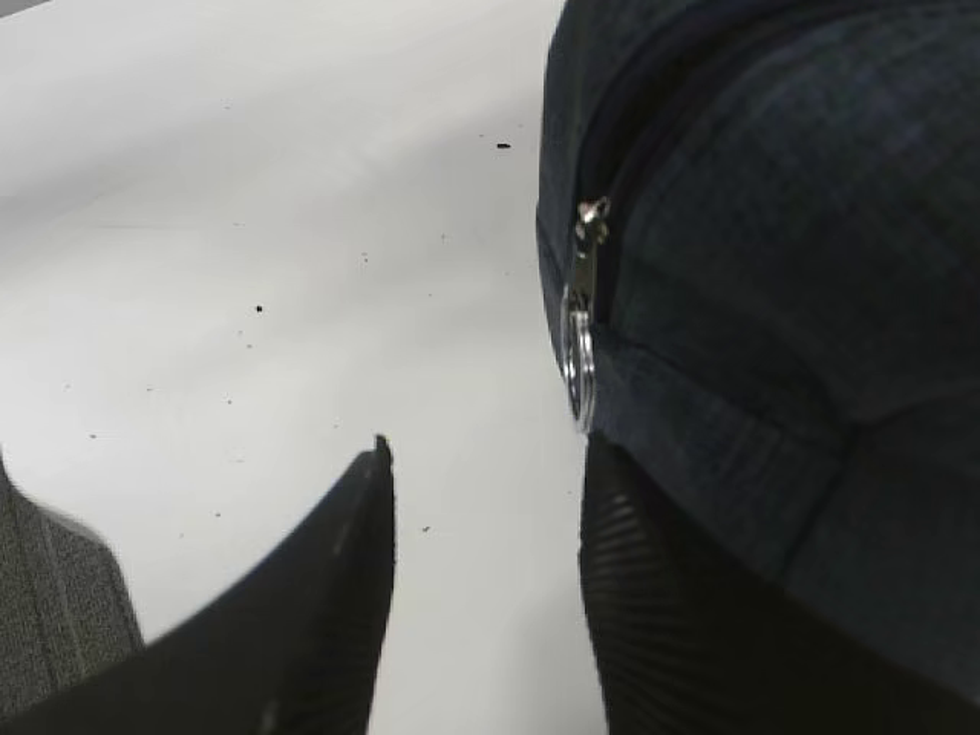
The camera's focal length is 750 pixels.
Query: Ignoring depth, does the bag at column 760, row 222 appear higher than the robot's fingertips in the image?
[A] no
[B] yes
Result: [B]
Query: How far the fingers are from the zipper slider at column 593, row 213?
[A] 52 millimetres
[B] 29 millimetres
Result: [A]
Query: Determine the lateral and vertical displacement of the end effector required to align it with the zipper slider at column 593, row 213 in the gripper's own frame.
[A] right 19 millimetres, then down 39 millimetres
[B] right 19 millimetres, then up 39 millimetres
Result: [B]
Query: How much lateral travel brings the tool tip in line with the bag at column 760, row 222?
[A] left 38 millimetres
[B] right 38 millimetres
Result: [B]
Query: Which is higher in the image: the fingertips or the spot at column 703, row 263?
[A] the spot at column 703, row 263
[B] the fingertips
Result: [A]
